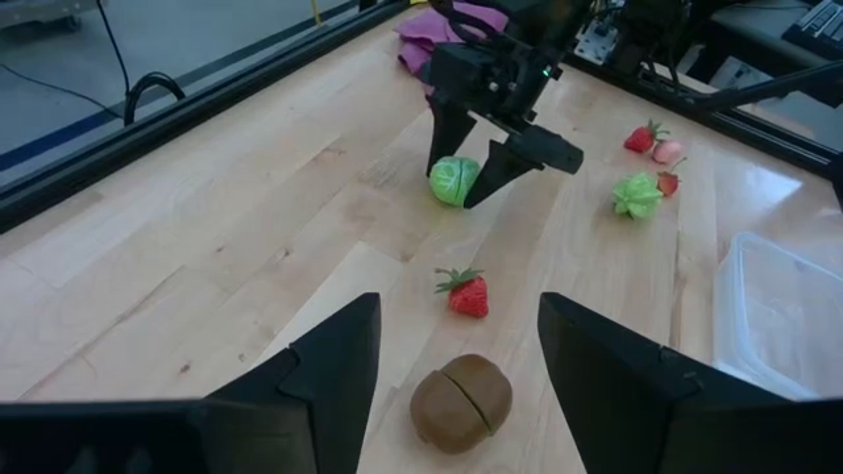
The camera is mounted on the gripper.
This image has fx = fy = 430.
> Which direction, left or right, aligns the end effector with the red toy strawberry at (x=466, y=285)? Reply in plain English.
Going by the photo, right.
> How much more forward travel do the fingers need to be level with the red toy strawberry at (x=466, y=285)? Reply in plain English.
Close to 21.2 centimeters.
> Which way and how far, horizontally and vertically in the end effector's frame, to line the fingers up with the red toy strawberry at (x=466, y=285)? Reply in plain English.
It's 2.2 centimeters to the right and 9.4 centimeters down.
